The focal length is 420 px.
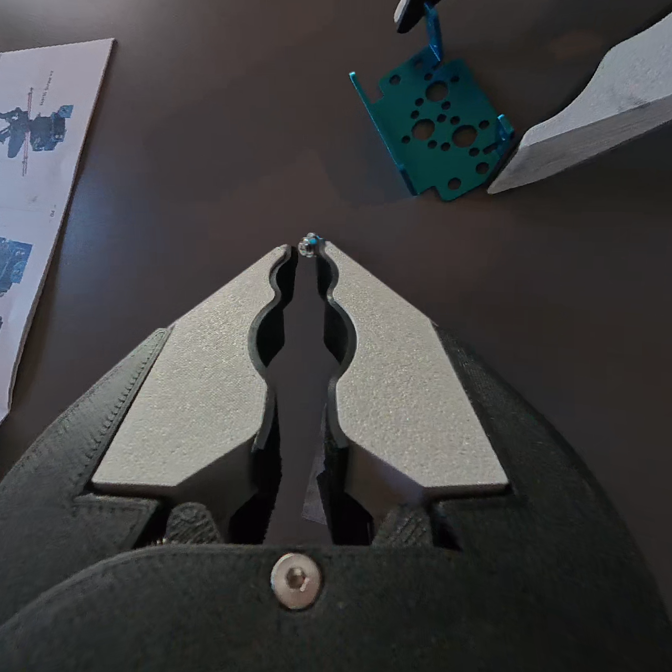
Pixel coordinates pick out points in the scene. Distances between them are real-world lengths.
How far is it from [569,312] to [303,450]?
0.323 feet

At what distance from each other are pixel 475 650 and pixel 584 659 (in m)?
0.011

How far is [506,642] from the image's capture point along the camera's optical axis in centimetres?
5.1

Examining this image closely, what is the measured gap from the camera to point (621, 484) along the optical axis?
0.127 metres

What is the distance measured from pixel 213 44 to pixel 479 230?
0.158 metres

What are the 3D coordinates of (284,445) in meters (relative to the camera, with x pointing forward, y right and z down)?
(0.160, -0.020, 0.039)

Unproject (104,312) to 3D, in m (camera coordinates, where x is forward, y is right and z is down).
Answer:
(0.196, -0.112, -0.012)

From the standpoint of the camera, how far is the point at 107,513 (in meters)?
0.062

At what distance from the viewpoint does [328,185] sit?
0.162 metres

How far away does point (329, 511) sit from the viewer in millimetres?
152

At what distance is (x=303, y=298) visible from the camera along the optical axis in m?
0.162

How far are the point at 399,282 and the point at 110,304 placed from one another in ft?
0.454

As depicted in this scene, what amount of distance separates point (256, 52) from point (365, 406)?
179 millimetres

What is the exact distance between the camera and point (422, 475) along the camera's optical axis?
69 mm

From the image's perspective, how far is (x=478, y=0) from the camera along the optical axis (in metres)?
0.147

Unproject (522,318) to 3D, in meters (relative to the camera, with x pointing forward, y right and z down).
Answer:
(0.137, 0.058, -0.006)

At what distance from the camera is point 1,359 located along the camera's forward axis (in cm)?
21.5

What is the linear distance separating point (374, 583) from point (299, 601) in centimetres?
1.0
